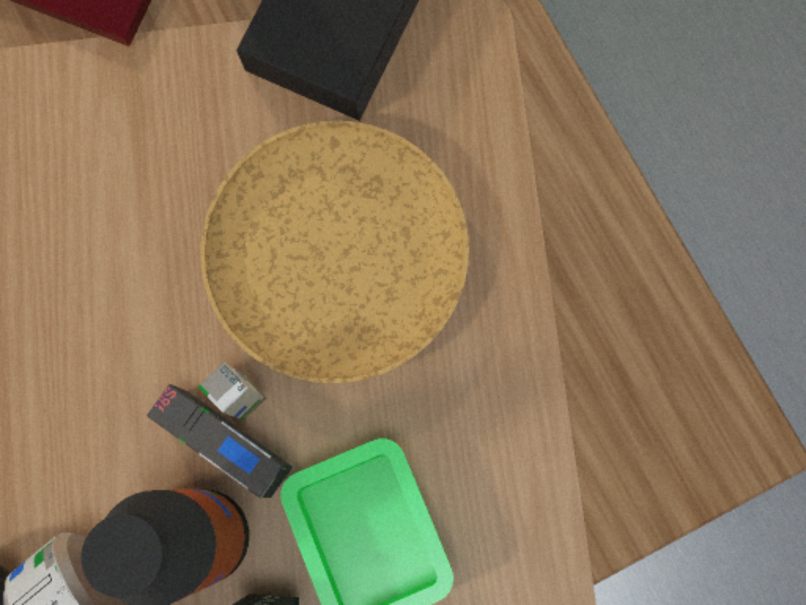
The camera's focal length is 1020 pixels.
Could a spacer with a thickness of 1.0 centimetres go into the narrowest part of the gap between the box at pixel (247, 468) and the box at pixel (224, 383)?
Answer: no
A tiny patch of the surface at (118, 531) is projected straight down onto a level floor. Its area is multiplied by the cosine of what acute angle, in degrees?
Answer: approximately 0°
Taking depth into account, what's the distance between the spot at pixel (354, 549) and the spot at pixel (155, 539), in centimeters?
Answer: approximately 15.0 centimetres
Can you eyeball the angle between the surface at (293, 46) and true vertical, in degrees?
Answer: approximately 90°
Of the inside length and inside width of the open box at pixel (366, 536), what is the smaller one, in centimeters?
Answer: approximately 4.8 centimetres
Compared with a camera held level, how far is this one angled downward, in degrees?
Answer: approximately 80°
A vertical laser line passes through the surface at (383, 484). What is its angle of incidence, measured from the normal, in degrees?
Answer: approximately 0°
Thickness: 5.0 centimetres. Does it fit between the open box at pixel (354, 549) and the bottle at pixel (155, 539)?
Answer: no
